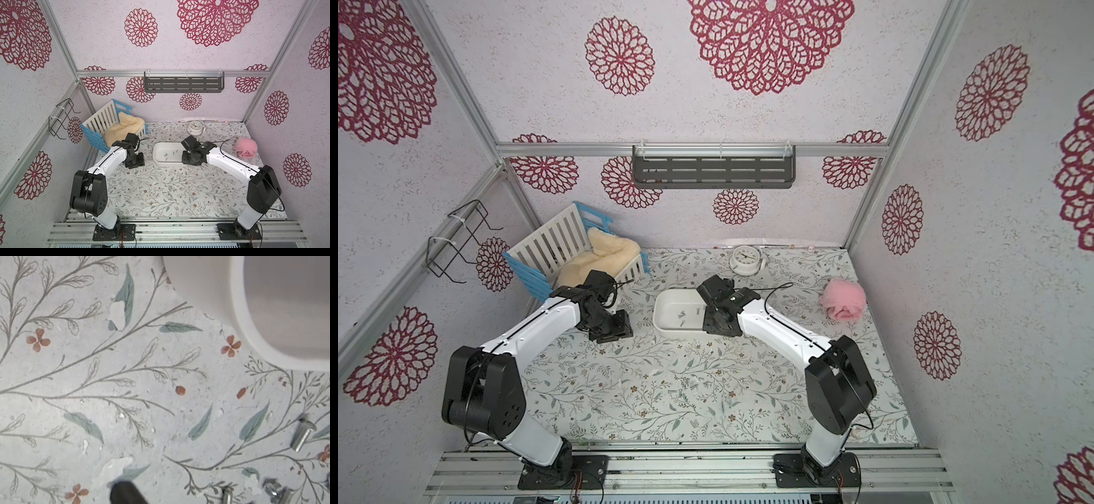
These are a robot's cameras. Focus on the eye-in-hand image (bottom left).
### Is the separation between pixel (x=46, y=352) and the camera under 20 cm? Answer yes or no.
yes

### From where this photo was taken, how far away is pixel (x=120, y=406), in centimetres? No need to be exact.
21

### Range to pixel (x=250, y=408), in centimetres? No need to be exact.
27

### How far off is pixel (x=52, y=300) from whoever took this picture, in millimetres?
162

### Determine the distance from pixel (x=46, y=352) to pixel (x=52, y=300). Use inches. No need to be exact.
1

